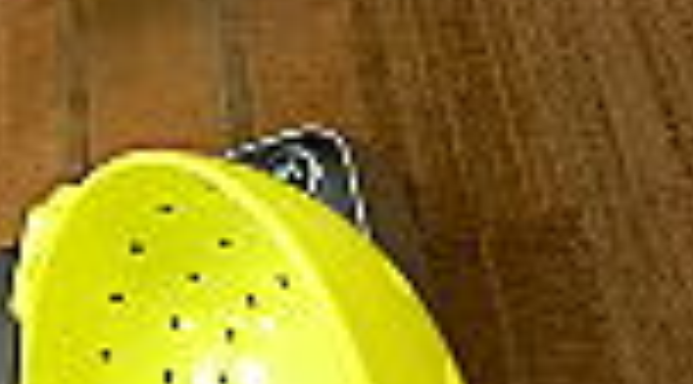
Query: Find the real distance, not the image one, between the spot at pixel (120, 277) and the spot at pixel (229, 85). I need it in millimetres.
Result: about 815 millimetres
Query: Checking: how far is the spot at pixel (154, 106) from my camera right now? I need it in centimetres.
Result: about 101.4 centimetres
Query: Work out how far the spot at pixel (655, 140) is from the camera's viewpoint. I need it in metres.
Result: about 0.735 metres
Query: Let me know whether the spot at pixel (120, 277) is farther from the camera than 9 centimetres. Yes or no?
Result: yes
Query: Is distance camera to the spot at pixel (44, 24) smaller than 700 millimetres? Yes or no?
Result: no
